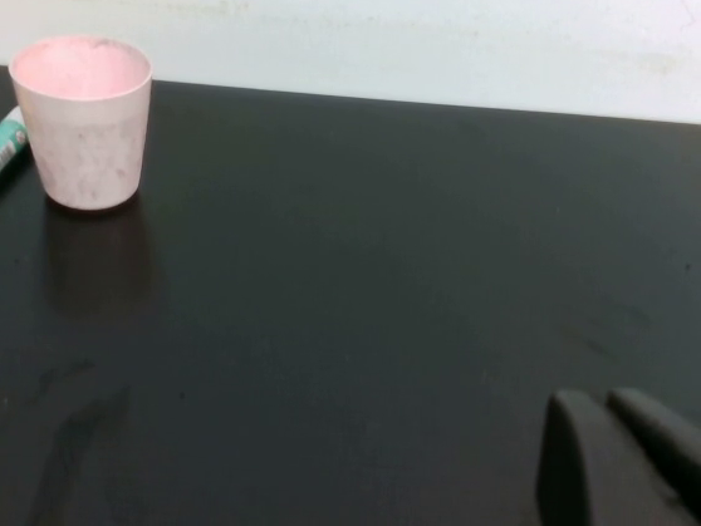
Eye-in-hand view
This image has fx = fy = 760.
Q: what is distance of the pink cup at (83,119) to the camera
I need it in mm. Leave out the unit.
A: 432
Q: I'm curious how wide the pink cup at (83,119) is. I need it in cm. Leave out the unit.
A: 7.1
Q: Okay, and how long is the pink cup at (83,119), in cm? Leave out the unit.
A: 11.0
